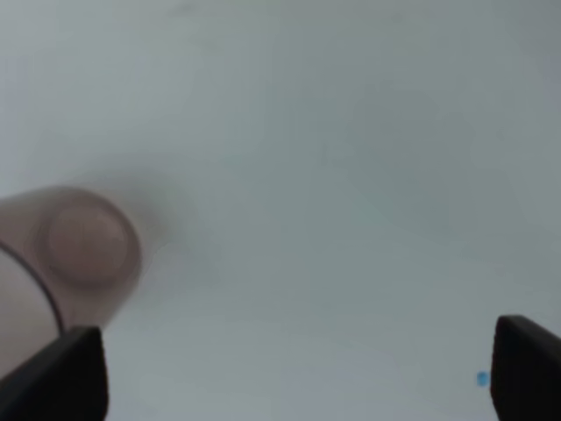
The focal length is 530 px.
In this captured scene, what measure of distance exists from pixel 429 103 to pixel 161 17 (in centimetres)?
12.1

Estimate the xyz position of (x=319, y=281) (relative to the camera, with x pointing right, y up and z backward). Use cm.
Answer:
(1.9, -3.2, -25.0)

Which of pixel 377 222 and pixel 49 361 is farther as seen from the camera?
pixel 377 222

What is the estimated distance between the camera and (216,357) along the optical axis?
259mm

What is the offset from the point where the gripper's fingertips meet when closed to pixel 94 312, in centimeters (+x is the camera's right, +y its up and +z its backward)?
(-7.6, -0.7, -8.5)

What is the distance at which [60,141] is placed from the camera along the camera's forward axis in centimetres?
23.7

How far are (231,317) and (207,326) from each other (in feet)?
0.042

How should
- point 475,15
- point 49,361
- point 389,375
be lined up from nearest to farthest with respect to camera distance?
point 49,361 < point 475,15 < point 389,375

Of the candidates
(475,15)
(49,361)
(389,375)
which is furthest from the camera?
(389,375)

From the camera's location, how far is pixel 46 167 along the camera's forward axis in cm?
24.0

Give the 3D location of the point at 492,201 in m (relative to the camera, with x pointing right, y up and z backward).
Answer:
(0.096, 0.006, -0.241)

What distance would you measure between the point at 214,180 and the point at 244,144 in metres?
0.022

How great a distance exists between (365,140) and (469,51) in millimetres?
57

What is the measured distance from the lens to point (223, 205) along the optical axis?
0.243 m

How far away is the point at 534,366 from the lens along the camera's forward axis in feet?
0.328

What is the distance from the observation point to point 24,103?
0.768 feet

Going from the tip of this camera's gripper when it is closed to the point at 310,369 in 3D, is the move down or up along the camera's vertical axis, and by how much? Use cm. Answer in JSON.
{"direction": "down", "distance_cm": 4.5}

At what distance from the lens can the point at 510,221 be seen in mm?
243

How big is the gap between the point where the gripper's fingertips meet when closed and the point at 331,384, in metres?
0.152

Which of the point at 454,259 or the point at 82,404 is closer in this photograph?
the point at 82,404

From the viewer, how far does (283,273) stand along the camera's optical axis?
250 millimetres

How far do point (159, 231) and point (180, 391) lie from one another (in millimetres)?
81

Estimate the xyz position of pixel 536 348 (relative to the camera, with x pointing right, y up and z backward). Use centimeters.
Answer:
(4.8, -2.5, -9.9)

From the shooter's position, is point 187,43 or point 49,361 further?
point 187,43

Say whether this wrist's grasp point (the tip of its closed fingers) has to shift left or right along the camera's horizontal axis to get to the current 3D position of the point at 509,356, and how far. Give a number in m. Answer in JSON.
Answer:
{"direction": "right", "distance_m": 0.043}

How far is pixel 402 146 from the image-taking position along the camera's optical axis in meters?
0.237

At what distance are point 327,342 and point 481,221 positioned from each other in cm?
9.2
